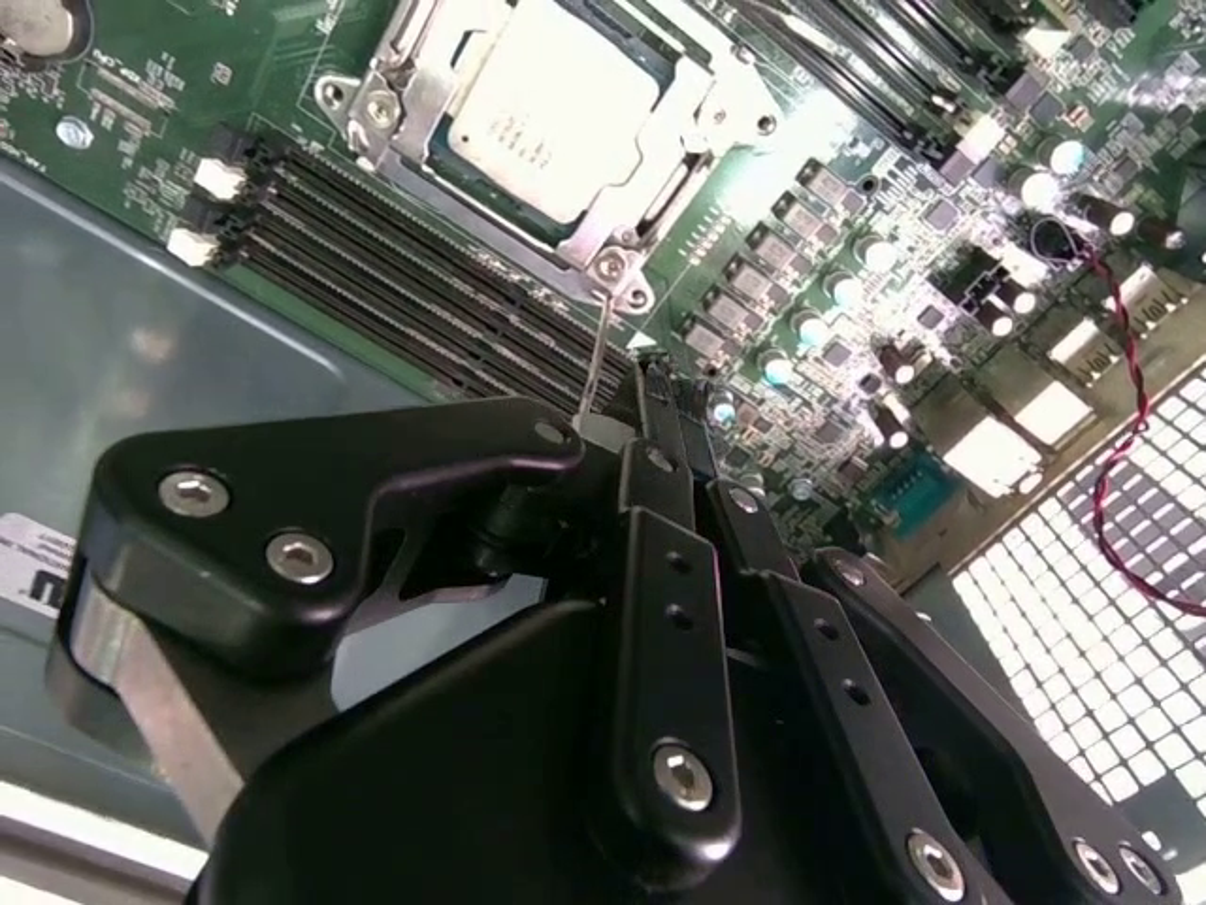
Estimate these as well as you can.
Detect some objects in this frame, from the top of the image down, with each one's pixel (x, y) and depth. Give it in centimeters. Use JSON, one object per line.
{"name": "black memory slot", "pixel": [850, 27], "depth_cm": 17.6}
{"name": "black memory slot", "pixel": [978, 66], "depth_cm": 17.2}
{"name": "black memory slot", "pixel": [914, 138], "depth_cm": 18.3}
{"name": "cylindrical capacitor", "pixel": [1063, 157], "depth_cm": 18.4}
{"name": "cylindrical capacitor", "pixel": [1041, 191], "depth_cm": 18.8}
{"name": "cylindrical capacitor", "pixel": [1107, 215], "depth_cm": 19.1}
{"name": "black memory slot", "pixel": [387, 219], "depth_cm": 20.0}
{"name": "green motherboard", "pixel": [852, 221], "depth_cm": 20.1}
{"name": "cylindrical capacitor", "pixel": [1159, 232], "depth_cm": 19.3}
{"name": "cylindrical capacitor", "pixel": [875, 253], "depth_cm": 19.8}
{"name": "cylindrical capacitor", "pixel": [845, 289], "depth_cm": 20.2}
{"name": "black memory slot", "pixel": [372, 293], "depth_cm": 21.0}
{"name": "cylindrical capacitor", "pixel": [1012, 295], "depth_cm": 20.1}
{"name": "black memory slot", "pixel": [438, 295], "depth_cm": 21.0}
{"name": "cylindrical capacitor", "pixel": [994, 317], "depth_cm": 20.4}
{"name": "cylindrical capacitor", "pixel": [811, 330], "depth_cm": 20.8}
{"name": "cylindrical capacitor", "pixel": [894, 362], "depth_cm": 21.3}
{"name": "cylindrical capacitor", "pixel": [777, 368], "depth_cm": 21.4}
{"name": "cylindrical capacitor", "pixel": [896, 436], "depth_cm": 22.1}

